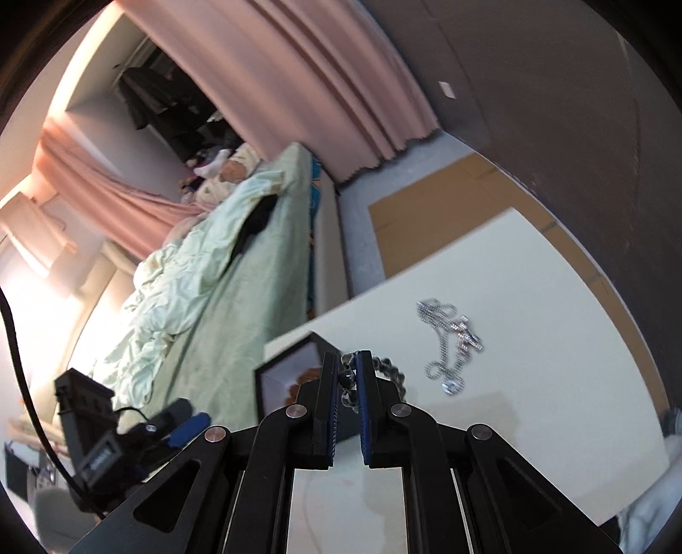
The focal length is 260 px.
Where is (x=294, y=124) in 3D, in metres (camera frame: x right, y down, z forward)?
(-0.296, -0.991, 1.299)

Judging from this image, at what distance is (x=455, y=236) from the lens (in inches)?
35.58

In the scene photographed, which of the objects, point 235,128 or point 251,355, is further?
point 235,128

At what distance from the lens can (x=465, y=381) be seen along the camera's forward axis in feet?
0.728

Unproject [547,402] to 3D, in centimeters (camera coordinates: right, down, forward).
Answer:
(17.3, 9.3, 16.0)

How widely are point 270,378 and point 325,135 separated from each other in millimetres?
1466

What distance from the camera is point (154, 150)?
1.723 m

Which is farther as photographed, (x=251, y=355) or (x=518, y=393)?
(x=251, y=355)

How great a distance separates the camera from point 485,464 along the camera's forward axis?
0.049m

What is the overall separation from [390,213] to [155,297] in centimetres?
121.2

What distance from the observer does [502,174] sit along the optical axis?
91.3cm

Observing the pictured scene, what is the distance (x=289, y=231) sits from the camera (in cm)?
74.0

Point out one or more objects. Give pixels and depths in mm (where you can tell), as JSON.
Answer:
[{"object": "silver necklace", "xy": [452, 341]}, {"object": "dark beaded bracelet", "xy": [390, 371]}, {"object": "box", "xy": [273, 375], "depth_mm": 329}]

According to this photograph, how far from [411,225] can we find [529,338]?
0.944 m

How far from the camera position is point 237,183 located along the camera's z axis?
1623 millimetres

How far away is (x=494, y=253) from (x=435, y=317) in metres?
0.107

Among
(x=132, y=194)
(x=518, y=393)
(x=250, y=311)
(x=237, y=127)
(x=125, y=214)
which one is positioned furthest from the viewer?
(x=125, y=214)

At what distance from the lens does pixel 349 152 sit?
1.440m
